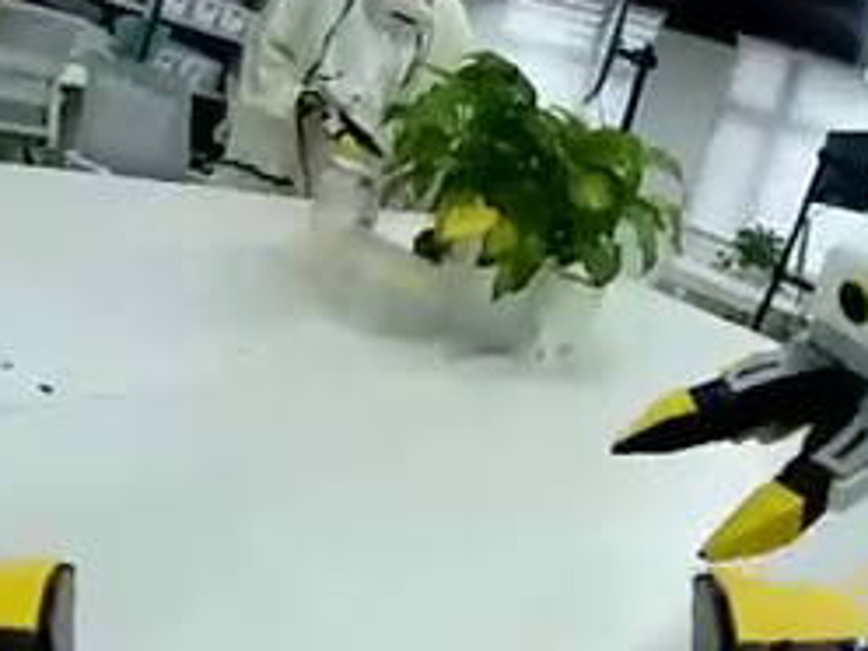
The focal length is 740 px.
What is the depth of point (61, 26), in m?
2.759
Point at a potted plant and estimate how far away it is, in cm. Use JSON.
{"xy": [526, 187], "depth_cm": 80.0}
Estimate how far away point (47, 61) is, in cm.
276.3
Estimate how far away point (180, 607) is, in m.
0.281
